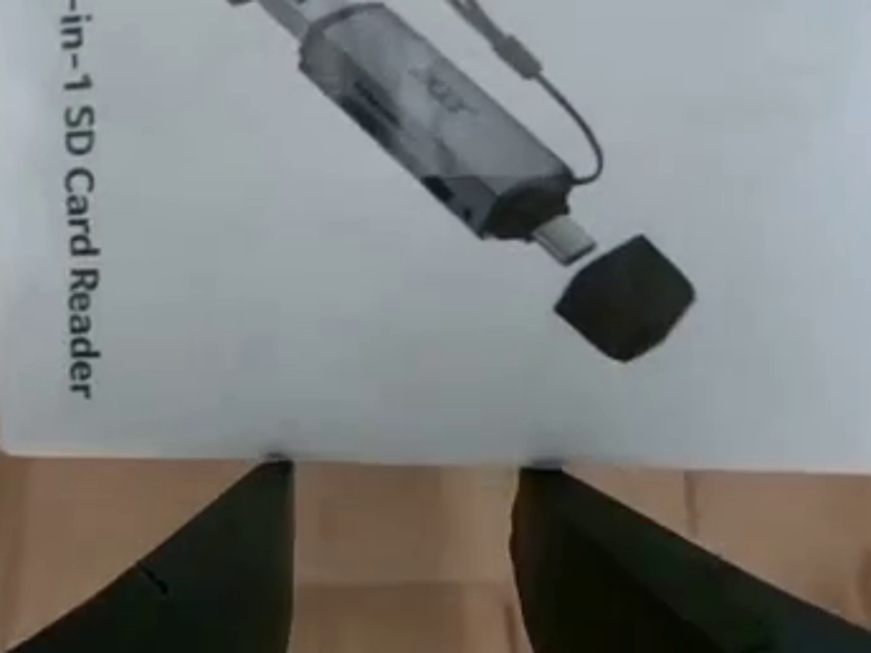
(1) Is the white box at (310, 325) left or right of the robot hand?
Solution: left
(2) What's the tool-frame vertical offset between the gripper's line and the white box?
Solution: up: 2.2 centimeters
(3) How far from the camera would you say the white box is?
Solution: about 10.4 centimeters
